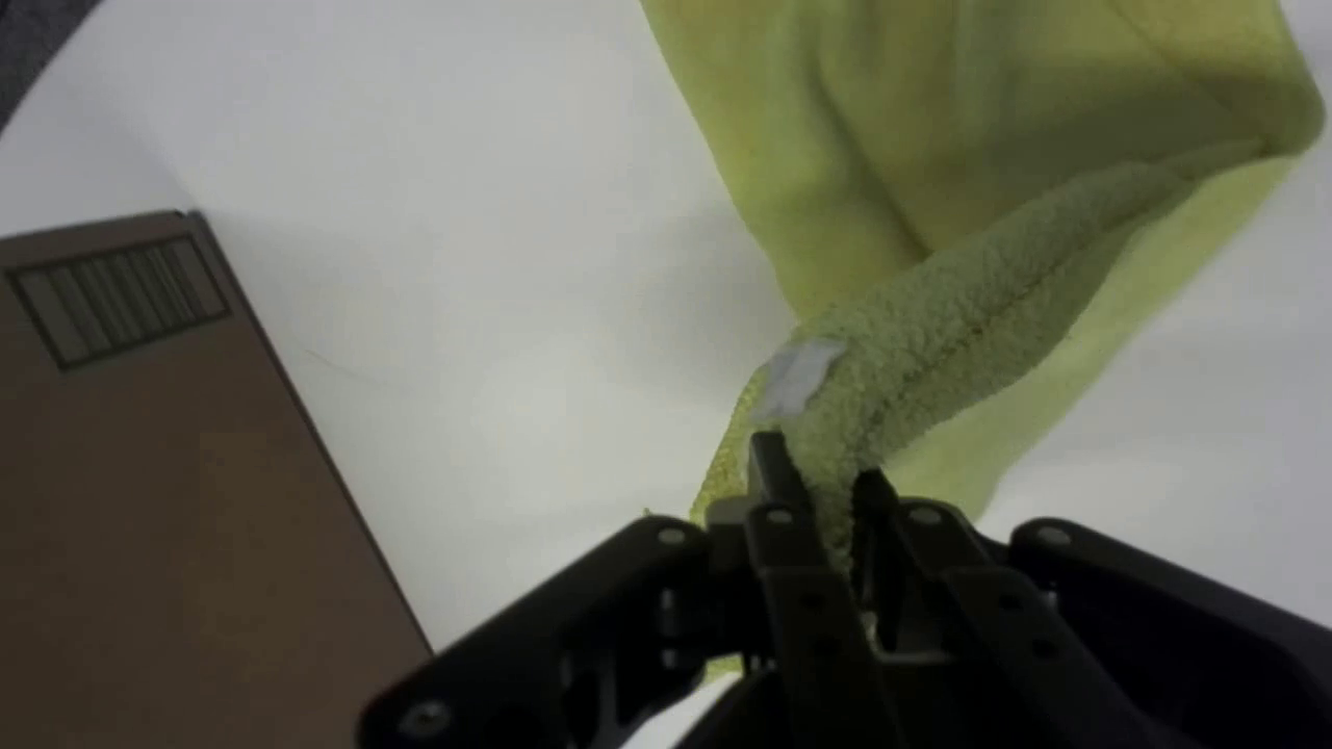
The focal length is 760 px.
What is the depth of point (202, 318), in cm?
32.5
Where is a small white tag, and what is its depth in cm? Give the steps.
Pixel: (797, 365)
Endpoints: (761, 421), (818, 339)
Size in the image = √((818 − 761)² + (421 − 339)²) = 100 px
True size ≈ 2.3 cm
Distance = focal length × true size / size in the image = 760 × 2.3 / 100 = 17.5 cm
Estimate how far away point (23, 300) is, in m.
0.264
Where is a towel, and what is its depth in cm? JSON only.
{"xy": [1001, 159], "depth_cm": 23.6}
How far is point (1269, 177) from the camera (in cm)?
21.9
